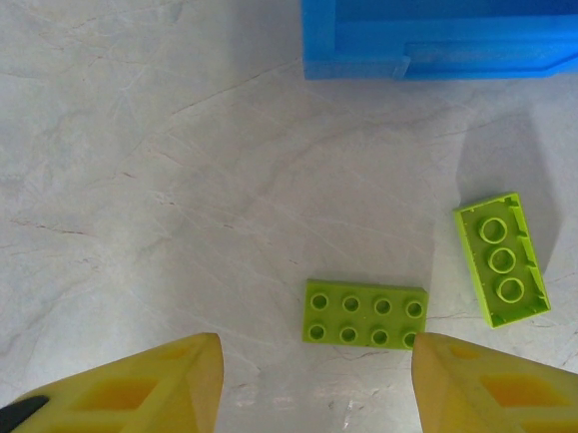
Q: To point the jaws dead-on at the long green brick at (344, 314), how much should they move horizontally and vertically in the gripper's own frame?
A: 15 mm right; 65 mm down.
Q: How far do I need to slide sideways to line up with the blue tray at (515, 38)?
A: 77 mm right.
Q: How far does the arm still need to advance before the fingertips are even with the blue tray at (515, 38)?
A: 93 mm.
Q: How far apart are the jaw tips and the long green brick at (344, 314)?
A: 110 mm.
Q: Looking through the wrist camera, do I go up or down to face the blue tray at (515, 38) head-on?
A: Up.
